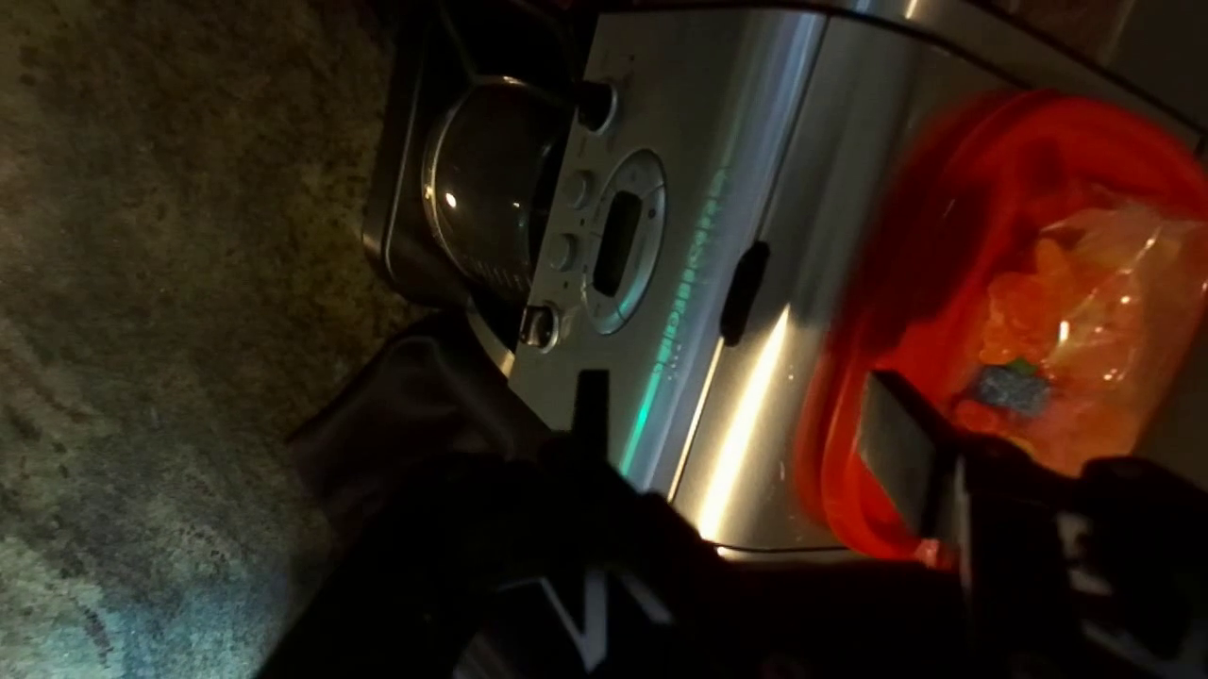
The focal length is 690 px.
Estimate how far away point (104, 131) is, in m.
0.38
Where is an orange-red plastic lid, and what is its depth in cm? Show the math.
Location: (1008, 163)
Edges: (801, 498), (1120, 110)
Size in pixels = sqrt((1120 - 801)**2 + (498 - 110)**2) = 502 px
True size ~ 15.0 cm
Depth = focal length * true size / size in pixels = 690 * 15.0 / 502 = 20.6 cm
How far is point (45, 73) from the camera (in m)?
0.35
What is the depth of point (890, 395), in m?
0.15
